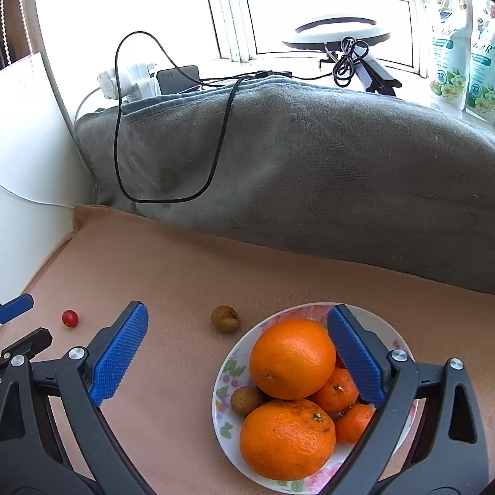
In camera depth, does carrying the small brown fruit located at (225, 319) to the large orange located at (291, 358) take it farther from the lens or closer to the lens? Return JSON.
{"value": "closer"}
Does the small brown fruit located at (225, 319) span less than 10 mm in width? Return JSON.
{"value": false}
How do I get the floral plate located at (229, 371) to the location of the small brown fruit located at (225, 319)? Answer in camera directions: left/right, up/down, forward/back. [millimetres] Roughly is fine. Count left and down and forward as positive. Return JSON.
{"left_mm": 4, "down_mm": -36, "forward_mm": 41}
